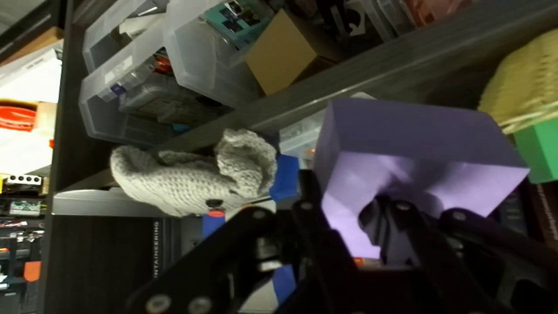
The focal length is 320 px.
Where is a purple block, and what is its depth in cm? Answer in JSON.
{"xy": [430, 155], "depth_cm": 12.1}
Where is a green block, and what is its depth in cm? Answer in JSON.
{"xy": [535, 138], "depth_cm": 21.6}
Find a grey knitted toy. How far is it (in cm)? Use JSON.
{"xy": [186, 182], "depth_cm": 30.3}
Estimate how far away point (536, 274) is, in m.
0.09
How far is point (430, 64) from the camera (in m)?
0.22
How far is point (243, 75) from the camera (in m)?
0.57
